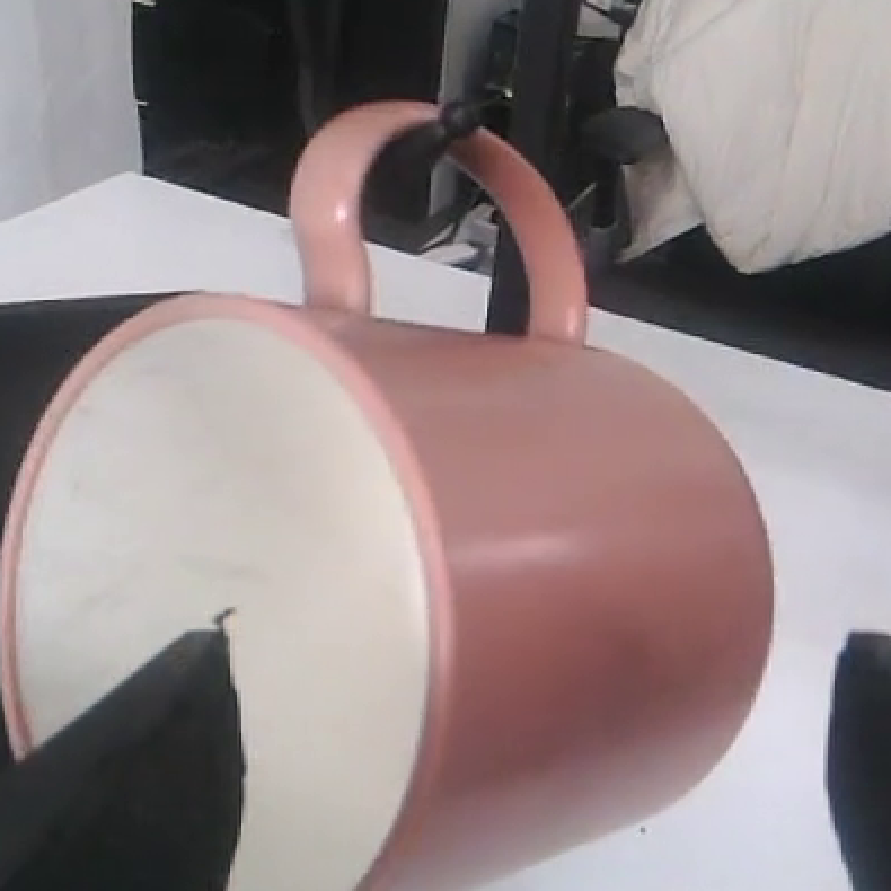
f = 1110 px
the pink mug @ (576, 576) distance along gripper axis ... 0.7 in
